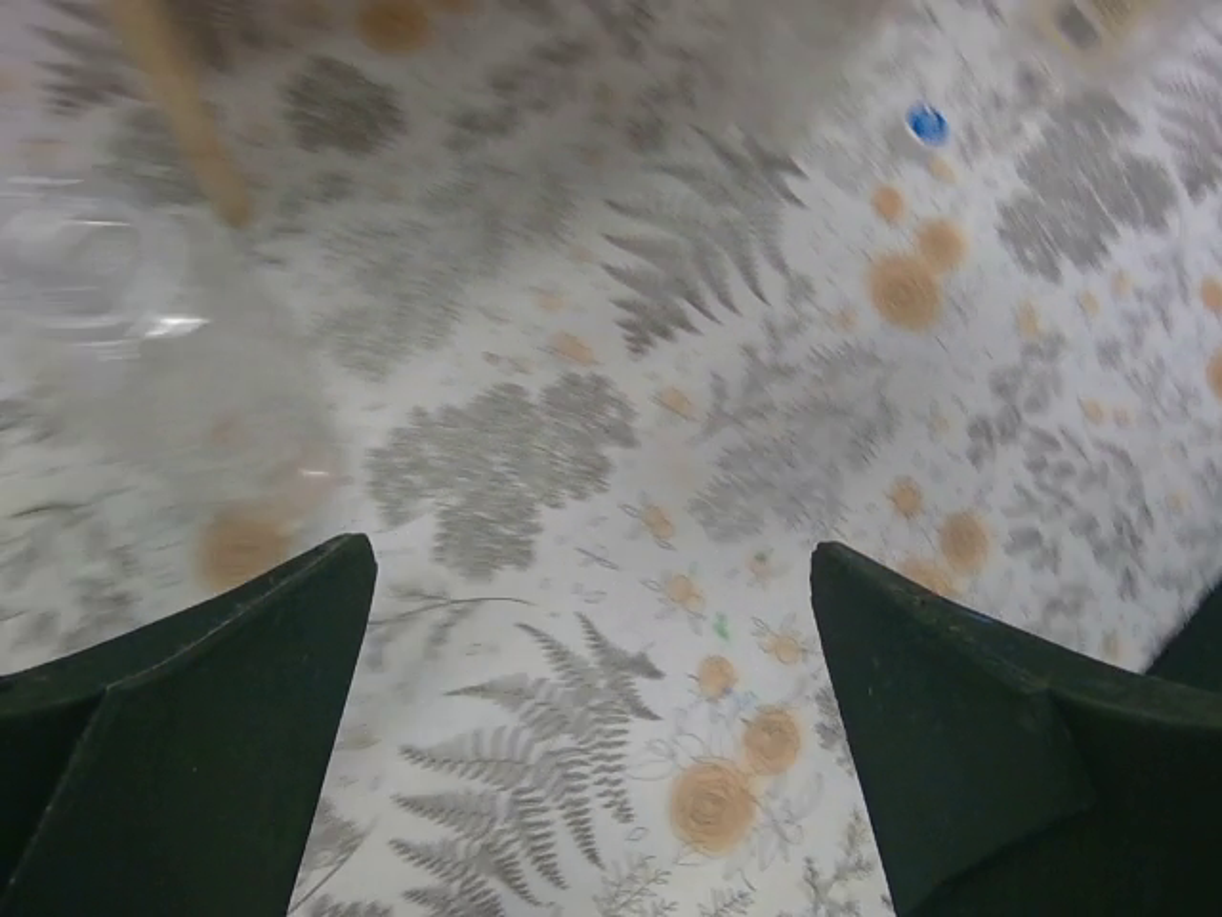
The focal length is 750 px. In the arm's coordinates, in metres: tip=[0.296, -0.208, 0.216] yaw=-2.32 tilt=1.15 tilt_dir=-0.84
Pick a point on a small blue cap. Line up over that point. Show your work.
Small blue cap: at (927, 125)
Going straight down, the gripper lands at: (507, 616)
Gap right in the picture ≈ 0.230 m
Gap up in the picture ≈ 0.281 m
Picture right, in the arm's axes = (cos(yaw), sin(yaw)) = (cos(-2.32), sin(-2.32)) = (-0.681, -0.732)
Picture up, in the arm's axes = (-sin(yaw), cos(yaw)) = (0.732, -0.681)
Move = gap right * picture right + gap up * picture up = 0.230 * (-0.681, -0.732) + 0.281 * (0.732, -0.681) = (0.049, -0.360) m
Target = tip + move = (0.296, -0.208) + (0.049, -0.360) = (0.345, -0.568) m
Length of the move = sqrt(0.049^2 + (-0.360)^2) = 0.363 m
Lined up to begin with (within 0.02 m)? 0.363 >= 0.02, so no
